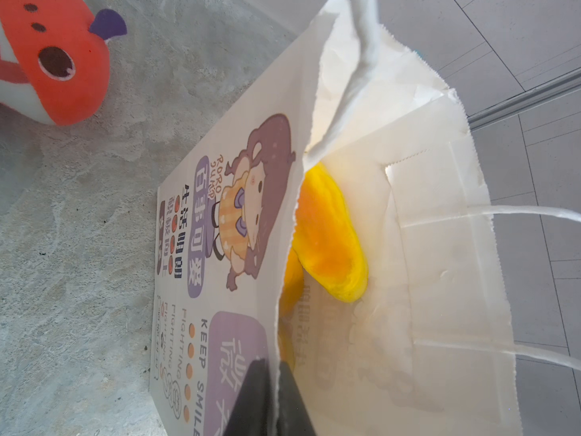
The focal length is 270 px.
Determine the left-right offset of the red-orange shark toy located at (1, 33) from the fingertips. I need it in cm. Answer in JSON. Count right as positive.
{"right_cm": -19.0}
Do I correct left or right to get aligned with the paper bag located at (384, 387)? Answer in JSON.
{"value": "right"}
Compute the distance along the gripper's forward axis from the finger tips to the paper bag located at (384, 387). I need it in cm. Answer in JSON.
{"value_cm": 5.3}
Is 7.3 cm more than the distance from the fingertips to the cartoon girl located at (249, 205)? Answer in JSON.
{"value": true}
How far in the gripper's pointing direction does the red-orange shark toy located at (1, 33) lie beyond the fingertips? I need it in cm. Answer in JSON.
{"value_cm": 16.6}
